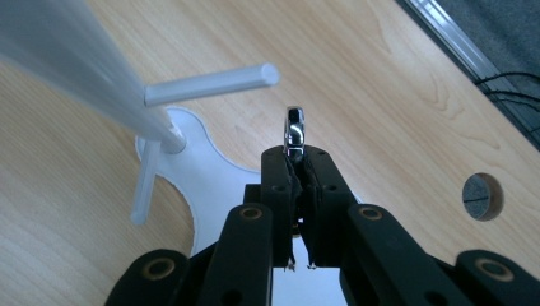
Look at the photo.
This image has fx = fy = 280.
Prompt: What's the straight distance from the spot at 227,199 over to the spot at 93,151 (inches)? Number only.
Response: 4.6

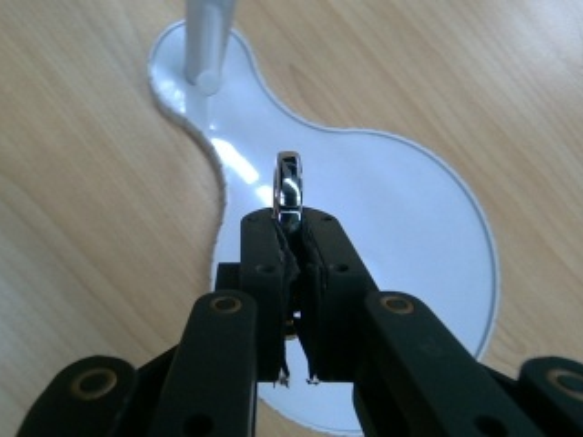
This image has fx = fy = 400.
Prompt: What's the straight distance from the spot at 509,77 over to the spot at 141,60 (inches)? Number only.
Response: 9.3

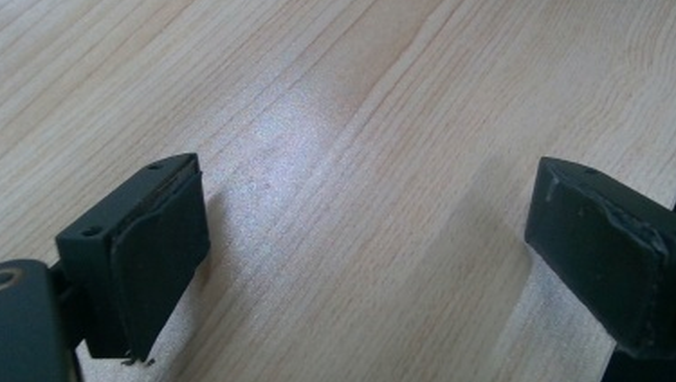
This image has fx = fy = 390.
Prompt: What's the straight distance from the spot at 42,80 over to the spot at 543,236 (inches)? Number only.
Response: 5.6

